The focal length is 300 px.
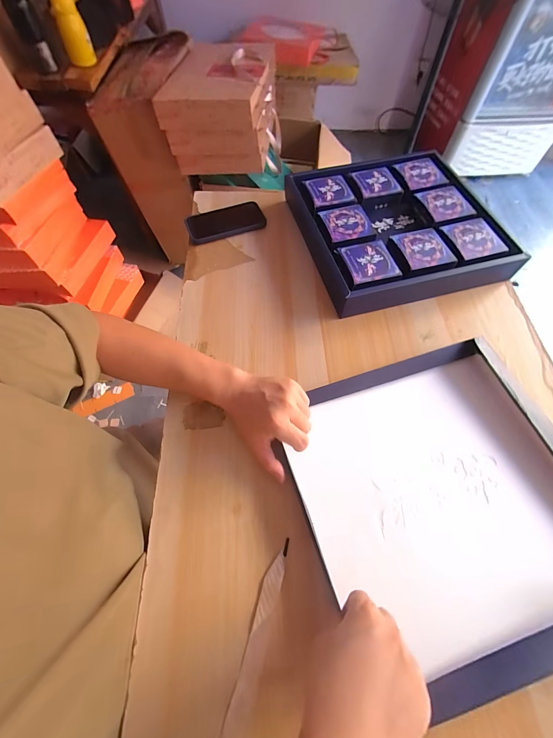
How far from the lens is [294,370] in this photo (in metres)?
0.494

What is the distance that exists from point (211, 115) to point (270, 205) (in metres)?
0.544

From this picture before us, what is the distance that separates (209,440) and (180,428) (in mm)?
47

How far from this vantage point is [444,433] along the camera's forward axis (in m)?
0.432

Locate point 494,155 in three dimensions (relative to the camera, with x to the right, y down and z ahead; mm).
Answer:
(1515, -1486, 2105)

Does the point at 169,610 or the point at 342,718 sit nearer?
the point at 342,718

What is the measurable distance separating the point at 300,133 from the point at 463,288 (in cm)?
141.3

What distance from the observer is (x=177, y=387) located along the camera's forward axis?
0.428 metres

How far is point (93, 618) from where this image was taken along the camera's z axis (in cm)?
25.2

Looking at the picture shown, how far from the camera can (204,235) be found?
62.3 cm

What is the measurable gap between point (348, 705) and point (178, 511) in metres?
0.251

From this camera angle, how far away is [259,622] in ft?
1.077

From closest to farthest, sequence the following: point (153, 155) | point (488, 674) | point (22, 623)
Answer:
point (22, 623) < point (488, 674) < point (153, 155)

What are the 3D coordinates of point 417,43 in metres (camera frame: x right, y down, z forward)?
(0.779, -1.799, 1.676)

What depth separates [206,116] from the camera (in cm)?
95.9

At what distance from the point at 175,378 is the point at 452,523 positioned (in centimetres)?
40.4

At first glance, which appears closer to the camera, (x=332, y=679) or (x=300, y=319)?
(x=332, y=679)

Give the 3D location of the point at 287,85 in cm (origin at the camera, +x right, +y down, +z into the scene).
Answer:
(6.2, -164.8, 175.9)

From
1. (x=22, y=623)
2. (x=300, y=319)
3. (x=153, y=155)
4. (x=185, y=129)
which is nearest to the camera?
(x=22, y=623)

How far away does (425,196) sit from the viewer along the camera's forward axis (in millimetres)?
612

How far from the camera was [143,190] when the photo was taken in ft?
4.231

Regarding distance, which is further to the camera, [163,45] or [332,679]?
[163,45]

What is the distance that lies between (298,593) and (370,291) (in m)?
0.429
